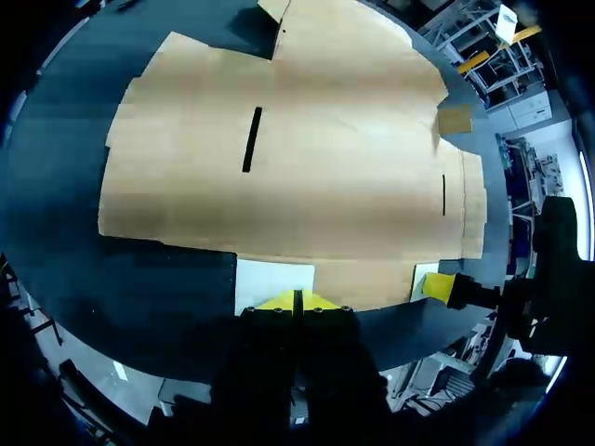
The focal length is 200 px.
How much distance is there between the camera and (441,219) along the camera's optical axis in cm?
16.2

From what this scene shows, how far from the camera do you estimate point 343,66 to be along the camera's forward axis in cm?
14.3

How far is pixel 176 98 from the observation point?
97 mm

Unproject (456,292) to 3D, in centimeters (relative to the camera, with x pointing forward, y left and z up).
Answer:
(10.0, -11.3, -5.4)

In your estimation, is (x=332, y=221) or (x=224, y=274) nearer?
(x=224, y=274)

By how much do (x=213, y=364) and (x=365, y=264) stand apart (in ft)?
0.414

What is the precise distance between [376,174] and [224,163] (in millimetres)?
108

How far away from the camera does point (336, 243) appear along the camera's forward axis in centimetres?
12.3

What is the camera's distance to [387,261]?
0.135 metres

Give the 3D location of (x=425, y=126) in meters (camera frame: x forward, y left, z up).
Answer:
(0.172, -0.143, 0.104)

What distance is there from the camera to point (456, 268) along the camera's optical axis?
17.0cm

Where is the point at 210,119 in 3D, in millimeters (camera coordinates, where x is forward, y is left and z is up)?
(104, 56, 62)

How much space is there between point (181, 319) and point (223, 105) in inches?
5.42

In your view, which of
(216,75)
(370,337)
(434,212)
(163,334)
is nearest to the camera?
(163,334)

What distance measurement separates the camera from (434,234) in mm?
156

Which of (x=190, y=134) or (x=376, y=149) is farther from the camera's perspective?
(x=376, y=149)

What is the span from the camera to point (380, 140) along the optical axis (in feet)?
0.475

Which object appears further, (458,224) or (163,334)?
(458,224)

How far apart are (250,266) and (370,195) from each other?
9.5 centimetres

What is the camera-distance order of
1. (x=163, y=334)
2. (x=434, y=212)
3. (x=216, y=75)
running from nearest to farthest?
(x=163, y=334) < (x=216, y=75) < (x=434, y=212)

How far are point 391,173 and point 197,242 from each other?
0.149 metres

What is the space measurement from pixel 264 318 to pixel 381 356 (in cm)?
13.1

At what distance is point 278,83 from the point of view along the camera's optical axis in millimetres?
121
